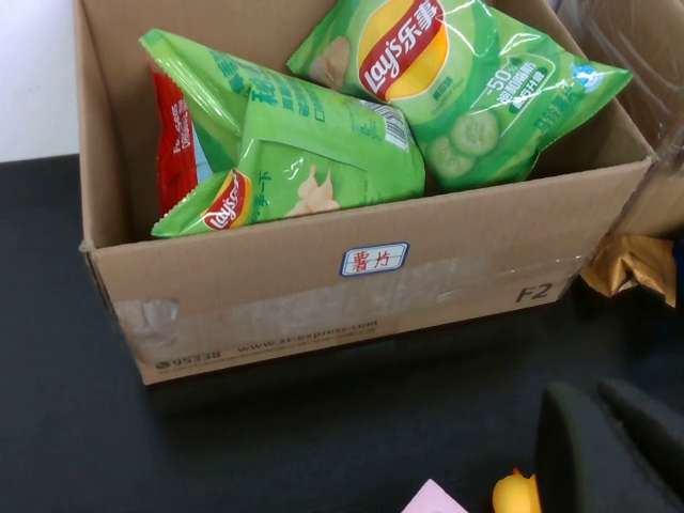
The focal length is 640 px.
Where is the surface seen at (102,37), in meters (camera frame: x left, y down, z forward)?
(0.161, -0.155, 0.444)

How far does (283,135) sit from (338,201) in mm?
47

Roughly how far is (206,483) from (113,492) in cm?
5.5

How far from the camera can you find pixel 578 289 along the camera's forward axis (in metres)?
0.52

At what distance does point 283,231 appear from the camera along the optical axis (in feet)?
1.06

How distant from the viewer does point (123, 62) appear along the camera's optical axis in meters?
0.46

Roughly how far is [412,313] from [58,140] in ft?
1.10

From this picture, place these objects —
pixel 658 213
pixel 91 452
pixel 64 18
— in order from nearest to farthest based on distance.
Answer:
pixel 91 452 < pixel 64 18 < pixel 658 213

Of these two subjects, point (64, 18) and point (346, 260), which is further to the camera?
point (64, 18)

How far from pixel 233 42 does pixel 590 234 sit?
11.13 inches

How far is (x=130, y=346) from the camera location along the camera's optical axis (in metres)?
0.38

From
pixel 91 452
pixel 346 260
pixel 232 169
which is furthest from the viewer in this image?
pixel 91 452

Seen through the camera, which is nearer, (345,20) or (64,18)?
(345,20)

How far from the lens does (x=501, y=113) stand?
0.39 meters

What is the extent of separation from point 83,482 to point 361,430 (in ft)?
0.57

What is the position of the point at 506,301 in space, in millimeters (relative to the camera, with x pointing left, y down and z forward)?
(-122, 27, 473)

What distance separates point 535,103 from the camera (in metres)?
0.38

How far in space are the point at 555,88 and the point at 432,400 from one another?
217 mm

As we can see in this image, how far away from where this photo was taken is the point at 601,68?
0.38m

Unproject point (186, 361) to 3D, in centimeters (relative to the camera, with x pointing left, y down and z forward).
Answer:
(9.8, 6.2, 41.6)

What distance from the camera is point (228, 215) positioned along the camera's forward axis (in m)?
0.32

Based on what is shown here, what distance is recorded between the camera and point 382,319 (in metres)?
0.44

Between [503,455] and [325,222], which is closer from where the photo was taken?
[325,222]
